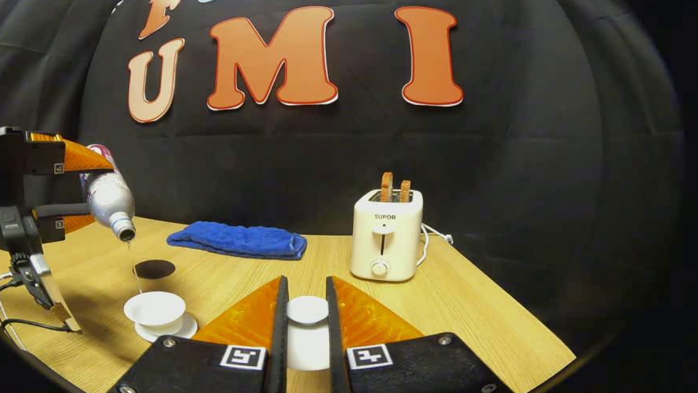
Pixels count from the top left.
1. Say the depth of the bottle near (110, 198). Report lengths in mm.
192 millimeters
2. Calculate the distance from the folded blue cloth near (238, 239) to the cream toaster near (385, 234). Report lengths in mm.
366 millimeters
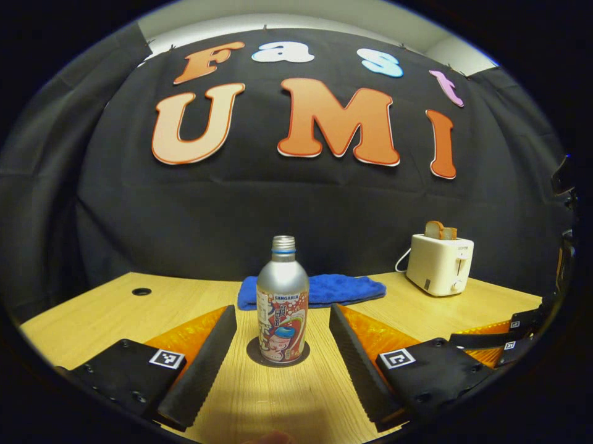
3. Say the depth of the blue towel near (338, 288). Report lengths in mm.
459 millimeters
4. Calculate the distance from the spot at (257, 272) to the blue towel near (338, 288). Report lengths in mm.
233 millimeters
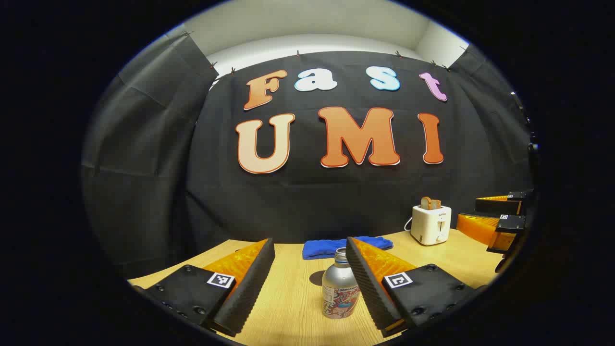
5. Say the depth of the folded blue cloth near (331, 247). Report lengths in mm.
542 millimeters
6. Calculate the distance from the folded blue cloth near (331, 247) to the white toaster near (431, 223). Report lengths in mm.
416 millimeters
